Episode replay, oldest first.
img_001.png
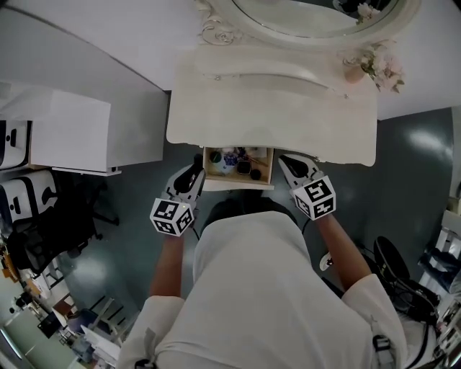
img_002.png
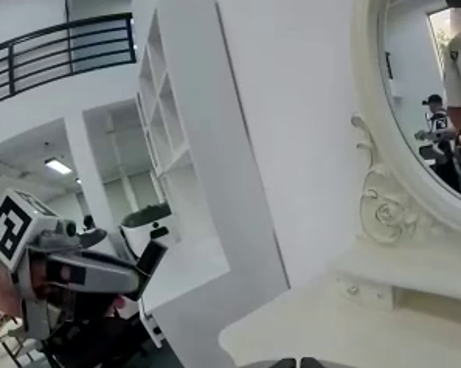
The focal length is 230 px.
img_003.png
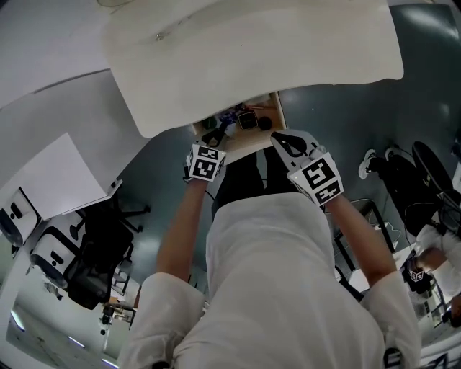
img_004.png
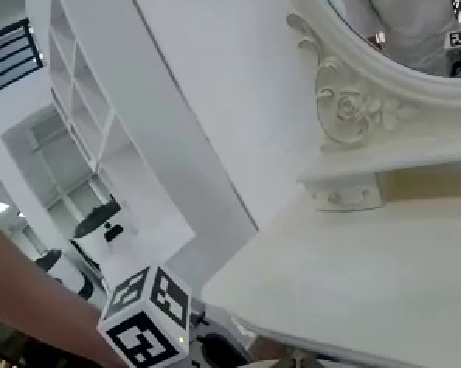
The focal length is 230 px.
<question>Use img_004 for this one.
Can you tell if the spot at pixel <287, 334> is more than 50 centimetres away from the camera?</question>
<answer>no</answer>
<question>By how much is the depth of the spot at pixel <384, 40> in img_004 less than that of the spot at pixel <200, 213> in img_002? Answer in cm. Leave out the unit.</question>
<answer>126</answer>
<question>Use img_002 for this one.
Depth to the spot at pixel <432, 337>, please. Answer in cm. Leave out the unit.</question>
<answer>25</answer>
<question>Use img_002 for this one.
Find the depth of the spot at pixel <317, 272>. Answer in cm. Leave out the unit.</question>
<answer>78</answer>
